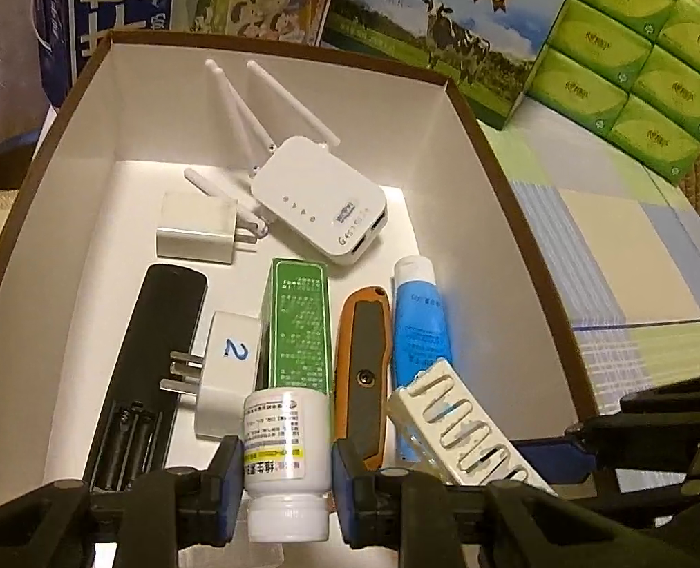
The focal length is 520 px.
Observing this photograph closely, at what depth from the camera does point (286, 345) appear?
0.815 feet

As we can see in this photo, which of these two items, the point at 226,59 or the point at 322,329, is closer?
the point at 322,329

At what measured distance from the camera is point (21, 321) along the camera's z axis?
0.193 m

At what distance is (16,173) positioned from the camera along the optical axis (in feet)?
4.323

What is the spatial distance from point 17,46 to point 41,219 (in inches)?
56.07

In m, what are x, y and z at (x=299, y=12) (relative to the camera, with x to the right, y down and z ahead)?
(-0.044, -0.274, 0.466)

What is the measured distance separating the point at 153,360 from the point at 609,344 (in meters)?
0.358

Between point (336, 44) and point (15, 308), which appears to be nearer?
point (15, 308)

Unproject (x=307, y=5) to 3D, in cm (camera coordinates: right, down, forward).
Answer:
(-3.5, -28.2, 46.5)

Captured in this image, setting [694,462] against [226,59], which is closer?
[694,462]

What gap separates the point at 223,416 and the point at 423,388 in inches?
3.96

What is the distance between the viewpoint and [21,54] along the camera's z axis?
119.2 cm

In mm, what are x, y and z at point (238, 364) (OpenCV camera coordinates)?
(-54, 39, 243)

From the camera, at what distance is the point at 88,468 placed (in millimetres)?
224

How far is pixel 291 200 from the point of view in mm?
344

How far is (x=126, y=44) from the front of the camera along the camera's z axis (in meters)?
0.300

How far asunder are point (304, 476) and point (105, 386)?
17.7 cm

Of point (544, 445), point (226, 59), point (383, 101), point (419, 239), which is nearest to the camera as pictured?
point (544, 445)

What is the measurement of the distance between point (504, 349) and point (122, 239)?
0.256 metres

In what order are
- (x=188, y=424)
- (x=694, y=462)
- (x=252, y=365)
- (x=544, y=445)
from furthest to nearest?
(x=188, y=424) → (x=252, y=365) → (x=544, y=445) → (x=694, y=462)

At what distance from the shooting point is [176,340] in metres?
0.284

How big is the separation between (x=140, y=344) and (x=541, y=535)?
0.252 metres

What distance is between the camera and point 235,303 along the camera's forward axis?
32.4 centimetres
